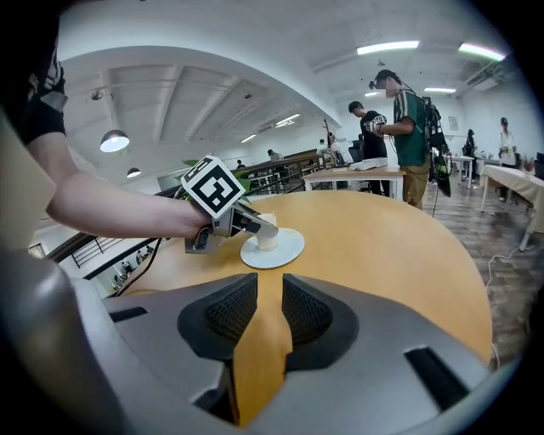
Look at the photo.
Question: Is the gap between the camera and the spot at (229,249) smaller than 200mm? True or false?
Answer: False

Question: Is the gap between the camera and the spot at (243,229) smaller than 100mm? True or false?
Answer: False

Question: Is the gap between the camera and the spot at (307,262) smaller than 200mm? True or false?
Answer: False

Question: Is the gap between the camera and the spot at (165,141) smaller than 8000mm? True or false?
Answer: True

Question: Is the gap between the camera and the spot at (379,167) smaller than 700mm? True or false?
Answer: False

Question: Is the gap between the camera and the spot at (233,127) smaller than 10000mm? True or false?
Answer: True

